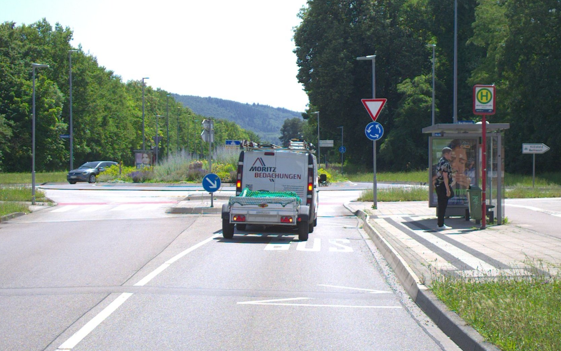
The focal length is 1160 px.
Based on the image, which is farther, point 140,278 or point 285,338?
point 140,278

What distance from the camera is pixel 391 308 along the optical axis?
42.5 ft

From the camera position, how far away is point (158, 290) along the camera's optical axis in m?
14.3

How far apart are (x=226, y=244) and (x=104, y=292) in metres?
9.17

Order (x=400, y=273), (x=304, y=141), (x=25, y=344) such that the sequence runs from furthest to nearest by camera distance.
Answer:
1. (x=304, y=141)
2. (x=400, y=273)
3. (x=25, y=344)

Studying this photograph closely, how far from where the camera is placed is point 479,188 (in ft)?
99.9

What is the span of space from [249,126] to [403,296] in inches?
2595

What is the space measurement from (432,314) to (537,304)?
1.24 m

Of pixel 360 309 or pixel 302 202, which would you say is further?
pixel 302 202

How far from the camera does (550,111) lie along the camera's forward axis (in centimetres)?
7989

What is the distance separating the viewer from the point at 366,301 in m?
13.8

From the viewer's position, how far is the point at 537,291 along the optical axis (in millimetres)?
12331

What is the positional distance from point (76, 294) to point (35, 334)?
3308mm

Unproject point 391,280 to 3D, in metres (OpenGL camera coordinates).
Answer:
(1.58, -1.48, -16.38)

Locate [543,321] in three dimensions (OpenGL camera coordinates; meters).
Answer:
(2.35, -1.29, -10.29)

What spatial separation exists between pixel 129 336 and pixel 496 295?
418 centimetres

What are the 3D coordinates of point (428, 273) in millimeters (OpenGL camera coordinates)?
(2003, -1314, -15585)

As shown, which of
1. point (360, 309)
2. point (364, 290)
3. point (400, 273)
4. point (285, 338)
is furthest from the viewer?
point (400, 273)

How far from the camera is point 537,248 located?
64.9 feet

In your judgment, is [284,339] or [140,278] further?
[140,278]

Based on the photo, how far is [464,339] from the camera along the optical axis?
993 centimetres

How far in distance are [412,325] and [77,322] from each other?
332cm

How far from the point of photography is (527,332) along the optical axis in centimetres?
950
